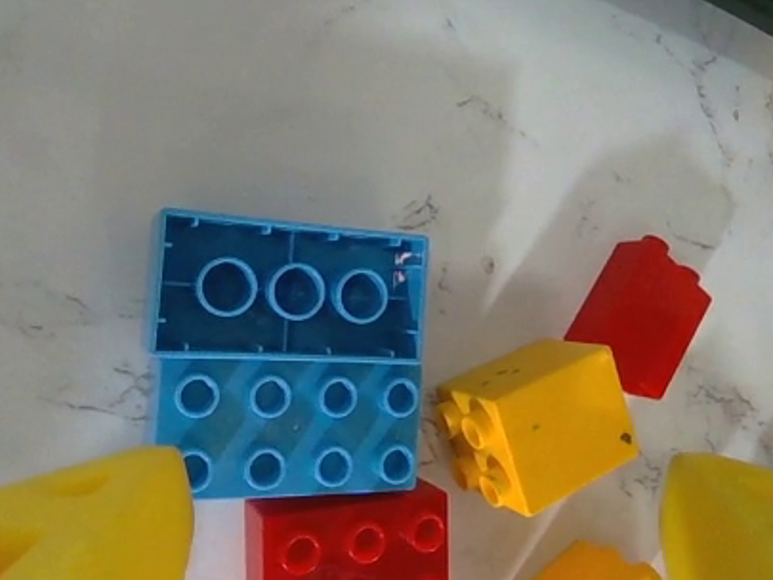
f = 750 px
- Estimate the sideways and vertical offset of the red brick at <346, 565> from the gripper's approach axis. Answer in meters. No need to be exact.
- left: 0.02 m and down: 0.08 m
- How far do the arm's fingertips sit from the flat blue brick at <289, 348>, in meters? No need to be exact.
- approximately 0.09 m
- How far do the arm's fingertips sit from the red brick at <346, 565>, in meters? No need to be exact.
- approximately 0.09 m
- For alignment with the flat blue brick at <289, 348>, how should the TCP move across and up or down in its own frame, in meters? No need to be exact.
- left: 0.03 m and down: 0.03 m
